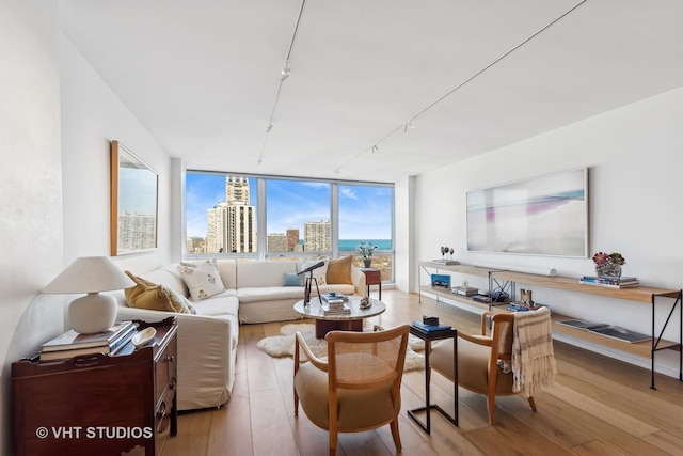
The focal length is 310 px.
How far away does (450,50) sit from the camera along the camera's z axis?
6.78ft

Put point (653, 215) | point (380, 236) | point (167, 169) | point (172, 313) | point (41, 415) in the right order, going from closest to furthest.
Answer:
point (41, 415), point (172, 313), point (653, 215), point (167, 169), point (380, 236)

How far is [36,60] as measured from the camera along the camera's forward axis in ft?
4.71

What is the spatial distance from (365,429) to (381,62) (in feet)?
7.58

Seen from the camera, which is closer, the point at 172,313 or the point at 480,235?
the point at 172,313

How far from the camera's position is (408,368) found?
285 cm

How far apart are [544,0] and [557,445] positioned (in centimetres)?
248

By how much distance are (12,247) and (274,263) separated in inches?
156

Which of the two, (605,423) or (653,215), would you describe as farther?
(653,215)

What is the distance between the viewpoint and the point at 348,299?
3535mm

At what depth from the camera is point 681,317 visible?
2.57 metres

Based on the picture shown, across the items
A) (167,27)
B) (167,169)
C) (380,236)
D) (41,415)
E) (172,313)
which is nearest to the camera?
(41,415)

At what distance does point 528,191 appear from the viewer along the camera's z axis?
3.90 metres

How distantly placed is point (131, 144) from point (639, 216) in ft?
15.8

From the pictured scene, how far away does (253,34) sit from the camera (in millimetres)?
1904

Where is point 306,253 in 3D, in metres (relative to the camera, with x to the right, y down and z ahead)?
(-0.71, 0.53, 6.41)

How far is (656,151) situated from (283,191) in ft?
17.5

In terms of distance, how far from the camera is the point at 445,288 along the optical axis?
4.96 metres

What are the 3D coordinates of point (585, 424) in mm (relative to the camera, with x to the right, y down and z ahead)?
(1589, 1280, 2033)

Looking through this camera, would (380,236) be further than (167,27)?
Yes

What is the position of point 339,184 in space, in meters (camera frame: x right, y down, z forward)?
(-0.03, -0.93, 6.66)

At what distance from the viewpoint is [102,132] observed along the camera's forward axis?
7.89 feet

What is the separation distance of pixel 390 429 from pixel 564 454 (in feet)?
3.18
